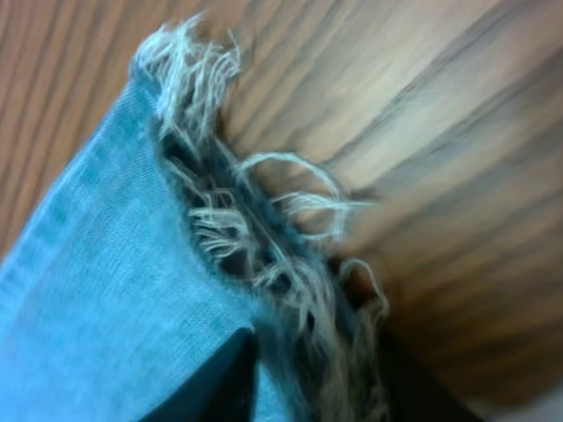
Tell me which of the surface at (485, 208) and the frayed hem at pixel (256, 233) sits nearer to the lens.
Answer:
Of the surface at (485, 208) and the frayed hem at pixel (256, 233), the lower depth value goes to the surface at (485, 208).
Roughly how far is the frayed hem at pixel (256, 233) from the surface at (199, 189) in the actual scene? No need to be exact.
Answer:
In the real scene, the frayed hem at pixel (256, 233) and the surface at (199, 189) are separated by 2 cm, point to point.
Estimate how far from the lens the surface at (258, 104) is. No need to be exact.
Answer:
The range from the camera to the surface at (258, 104) is 10 cm.
Camera-to-surface at (199, 189) range? No need to be exact.
Answer:
The distance between the lens and the surface at (199, 189) is 10 cm.
need distance the surface at (485, 208) to the surface at (60, 322)
No need to be exact.
Answer:
Between the surface at (485, 208) and the surface at (60, 322), the distance is 17 cm.
